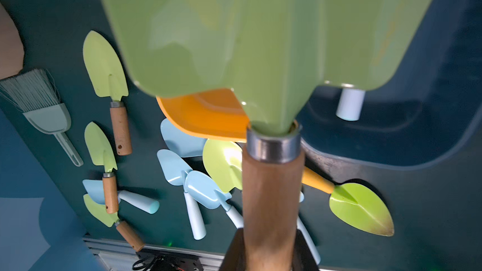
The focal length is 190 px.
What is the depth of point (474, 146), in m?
0.230
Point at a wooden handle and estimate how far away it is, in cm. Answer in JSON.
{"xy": [118, 112], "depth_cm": 31.4}
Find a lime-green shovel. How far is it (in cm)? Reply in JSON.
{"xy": [357, 205], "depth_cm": 29.9}
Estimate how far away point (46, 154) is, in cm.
44.6
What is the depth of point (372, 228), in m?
0.303
